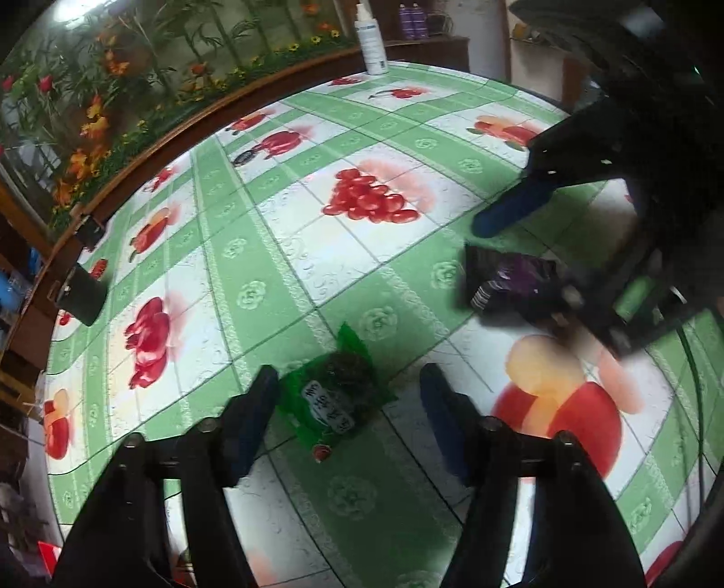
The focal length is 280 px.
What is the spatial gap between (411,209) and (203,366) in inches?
6.84

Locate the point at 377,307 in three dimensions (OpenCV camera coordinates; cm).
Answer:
(1.5, 0.6, 14.9)

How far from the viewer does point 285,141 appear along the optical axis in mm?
312

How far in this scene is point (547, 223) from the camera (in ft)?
0.50

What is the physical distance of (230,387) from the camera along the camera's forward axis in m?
0.14

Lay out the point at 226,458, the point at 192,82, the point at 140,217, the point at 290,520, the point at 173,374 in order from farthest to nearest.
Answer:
the point at 192,82, the point at 140,217, the point at 173,374, the point at 290,520, the point at 226,458

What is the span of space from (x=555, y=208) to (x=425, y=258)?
0.12m

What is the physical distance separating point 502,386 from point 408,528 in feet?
0.25

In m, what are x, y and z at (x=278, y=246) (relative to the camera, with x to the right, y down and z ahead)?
(-0.050, -0.036, 0.196)

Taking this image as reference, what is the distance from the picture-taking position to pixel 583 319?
0.253 ft

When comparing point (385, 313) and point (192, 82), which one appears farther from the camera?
point (192, 82)

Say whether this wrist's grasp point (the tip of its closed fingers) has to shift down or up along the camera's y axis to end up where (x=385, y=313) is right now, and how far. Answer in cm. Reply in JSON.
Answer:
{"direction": "up", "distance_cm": 2.6}

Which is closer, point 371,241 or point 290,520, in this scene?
point 290,520

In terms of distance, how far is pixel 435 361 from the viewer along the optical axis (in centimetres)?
12.6

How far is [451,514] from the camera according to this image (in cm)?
8.5

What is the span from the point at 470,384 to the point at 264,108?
57.0cm

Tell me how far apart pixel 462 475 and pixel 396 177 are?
20.9 centimetres

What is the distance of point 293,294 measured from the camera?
0.553 feet

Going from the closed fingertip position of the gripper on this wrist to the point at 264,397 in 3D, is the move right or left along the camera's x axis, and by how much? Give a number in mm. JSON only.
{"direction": "left", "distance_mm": 31}

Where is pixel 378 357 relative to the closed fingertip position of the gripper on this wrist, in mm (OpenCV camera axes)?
(15, -5, 4)

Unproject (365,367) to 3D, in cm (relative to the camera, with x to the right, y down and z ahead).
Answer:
(0.8, 3.1, 12.1)

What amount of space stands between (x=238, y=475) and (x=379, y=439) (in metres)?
0.07

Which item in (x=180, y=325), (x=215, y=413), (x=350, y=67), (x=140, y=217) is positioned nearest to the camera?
(x=215, y=413)

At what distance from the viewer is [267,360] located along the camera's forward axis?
14.8 cm

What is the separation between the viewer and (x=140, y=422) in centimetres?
14.3

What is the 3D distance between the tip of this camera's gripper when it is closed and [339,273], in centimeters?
6.2

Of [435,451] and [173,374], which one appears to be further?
[173,374]
